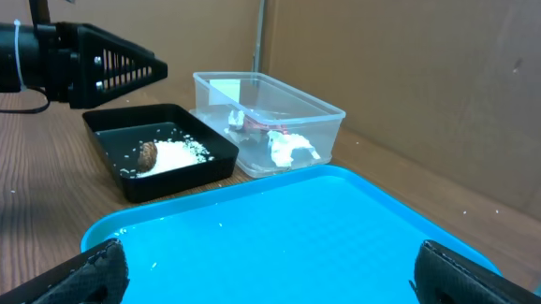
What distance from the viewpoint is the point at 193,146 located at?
56.9 cm

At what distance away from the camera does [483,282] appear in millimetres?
68

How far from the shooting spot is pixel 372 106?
0.72m

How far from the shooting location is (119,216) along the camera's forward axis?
35.8cm

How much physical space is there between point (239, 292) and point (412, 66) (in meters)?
0.56

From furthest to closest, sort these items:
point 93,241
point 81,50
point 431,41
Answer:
point 431,41
point 93,241
point 81,50

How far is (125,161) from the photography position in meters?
0.49

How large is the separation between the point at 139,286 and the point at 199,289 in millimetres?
57

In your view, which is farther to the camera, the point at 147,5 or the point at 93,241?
the point at 147,5

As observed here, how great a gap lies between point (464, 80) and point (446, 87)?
33mm

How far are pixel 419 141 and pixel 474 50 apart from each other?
0.20 metres

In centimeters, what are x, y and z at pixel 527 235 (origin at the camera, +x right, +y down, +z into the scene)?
(39.0, 12.6, 46.1)

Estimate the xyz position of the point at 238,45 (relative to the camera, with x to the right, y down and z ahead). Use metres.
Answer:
(-0.114, -0.376, 1.060)

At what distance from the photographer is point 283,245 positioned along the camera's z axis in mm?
367

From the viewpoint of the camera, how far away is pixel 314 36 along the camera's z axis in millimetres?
838

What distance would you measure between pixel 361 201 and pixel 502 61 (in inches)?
13.26

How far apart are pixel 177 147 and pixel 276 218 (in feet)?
0.81

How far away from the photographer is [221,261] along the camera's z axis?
333 mm

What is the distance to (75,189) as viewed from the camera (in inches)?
16.30

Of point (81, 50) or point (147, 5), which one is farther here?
point (147, 5)

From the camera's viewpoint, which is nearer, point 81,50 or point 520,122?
point 81,50

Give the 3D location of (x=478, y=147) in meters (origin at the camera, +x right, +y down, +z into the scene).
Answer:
(0.383, -0.009, 0.554)

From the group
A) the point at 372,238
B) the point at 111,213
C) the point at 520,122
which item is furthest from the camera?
the point at 520,122
